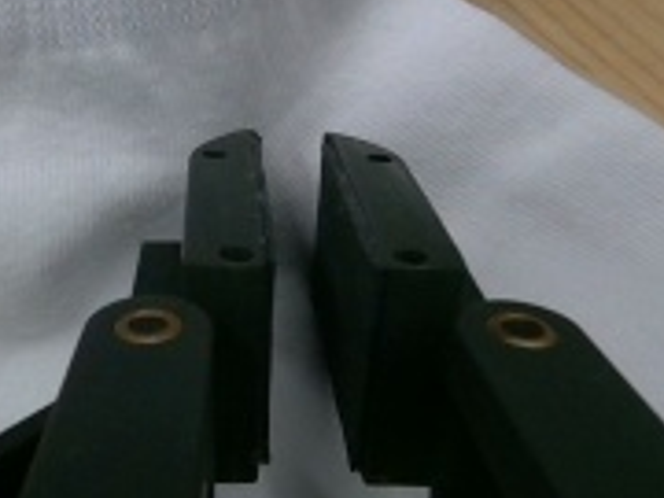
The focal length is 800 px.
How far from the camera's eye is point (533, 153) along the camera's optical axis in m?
0.13

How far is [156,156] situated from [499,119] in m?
0.06

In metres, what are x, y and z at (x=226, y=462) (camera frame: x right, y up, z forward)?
(-0.011, -0.021, 0.080)

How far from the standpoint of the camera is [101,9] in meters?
0.12

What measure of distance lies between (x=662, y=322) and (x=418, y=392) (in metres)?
0.05

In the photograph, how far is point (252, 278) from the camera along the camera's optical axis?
7.5cm

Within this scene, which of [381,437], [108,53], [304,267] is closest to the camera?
[381,437]

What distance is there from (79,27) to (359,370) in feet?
0.25

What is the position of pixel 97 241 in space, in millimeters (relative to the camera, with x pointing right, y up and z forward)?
(-30, 1, 99)

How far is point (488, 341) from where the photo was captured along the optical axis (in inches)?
2.82

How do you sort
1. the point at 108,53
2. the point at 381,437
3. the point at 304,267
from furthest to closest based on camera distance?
the point at 108,53 → the point at 304,267 → the point at 381,437

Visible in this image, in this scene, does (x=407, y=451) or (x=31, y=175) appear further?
(x=31, y=175)

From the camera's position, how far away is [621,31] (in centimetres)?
13.7

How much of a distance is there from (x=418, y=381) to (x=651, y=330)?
2.03 inches

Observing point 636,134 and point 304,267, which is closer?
point 304,267

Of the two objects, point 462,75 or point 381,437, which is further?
point 462,75

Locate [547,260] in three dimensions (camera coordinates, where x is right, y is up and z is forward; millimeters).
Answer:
(30, -1, 120)

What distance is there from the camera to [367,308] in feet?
0.25

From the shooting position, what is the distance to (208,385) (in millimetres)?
64

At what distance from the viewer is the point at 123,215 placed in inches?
3.99

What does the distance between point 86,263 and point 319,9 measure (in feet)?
0.20

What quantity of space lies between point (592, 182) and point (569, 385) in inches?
2.54

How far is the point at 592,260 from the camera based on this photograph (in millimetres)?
120
